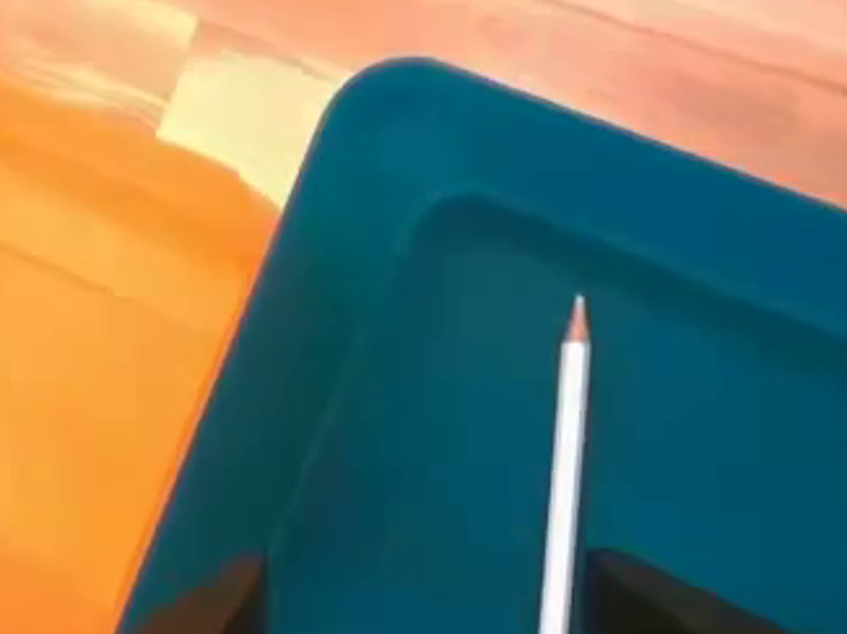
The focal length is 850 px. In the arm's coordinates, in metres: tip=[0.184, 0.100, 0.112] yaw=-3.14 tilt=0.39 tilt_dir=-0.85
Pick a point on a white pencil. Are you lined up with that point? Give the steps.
White pencil: at (552, 601)
Spot straight below the gripper: (507, 473)
Offset right in the picture ≈ 0.013 m
Offset up in the picture ≈ -0.034 m
Picture right, in the arm's axes = (cos(yaw), sin(yaw)) = (cos(-3.14), sin(-3.14)) = (-1.000, -0.002)
Picture up, in the arm's axes = (-sin(yaw), cos(yaw)) = (0.002, -1.000)
Move = offset right × picture right + offset up × picture up = 0.013 × (-1.000, -0.002) + (-0.034) × (0.002, -1.000) = (-0.013, 0.034) m
New position = tip + move = (0.184, 0.100) + (-0.013, 0.034) = (0.171, 0.134) m
Length of the move = √((-0.013)² + 0.034²) = 0.036 m
Lined up (within 0.02 m)? 0.036 ≥ 0.02, so no
